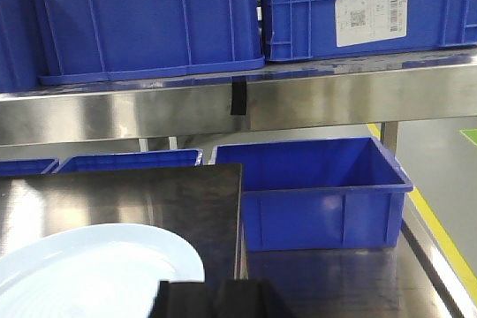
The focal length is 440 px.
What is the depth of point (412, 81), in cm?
48.8
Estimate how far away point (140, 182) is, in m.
0.534
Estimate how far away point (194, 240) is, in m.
0.400
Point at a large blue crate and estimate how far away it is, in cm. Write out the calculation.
Pixel: (102, 37)
Endpoints: (45, 39), (257, 27)
Span in pixels = √((257 − 45)² + (39 − 27)²) = 212 px
True span ≈ 32.0 cm
Distance = focal length × true span / span in pixels = 440 × 32.0 / 212 = 66.4 cm
